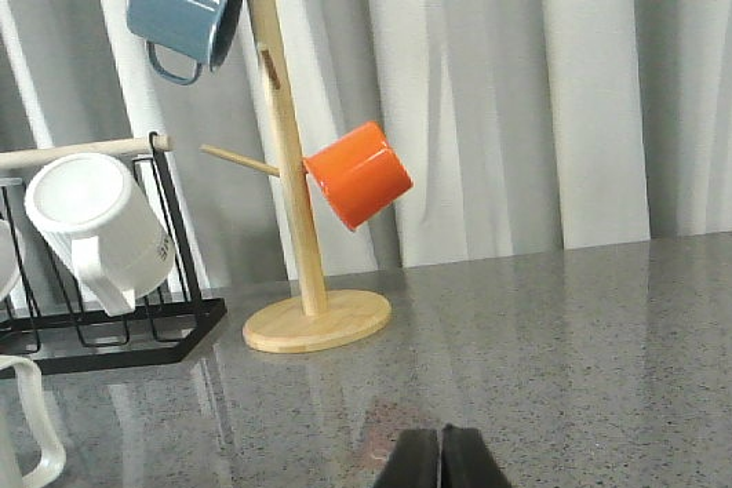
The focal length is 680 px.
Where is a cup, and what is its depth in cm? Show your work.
Pixel: (87, 206)
Endpoints: (61, 259), (145, 196)
Size in pixels = sqrt((145 - 61)^2 + (259 - 196)^2) = 105 px
True size: about 7.6 cm
Distance = focal length * true size / size in pixels = 680 * 7.6 / 105 = 49.2 cm
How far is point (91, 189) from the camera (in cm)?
51.2
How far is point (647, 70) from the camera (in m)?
0.712
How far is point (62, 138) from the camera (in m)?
0.741
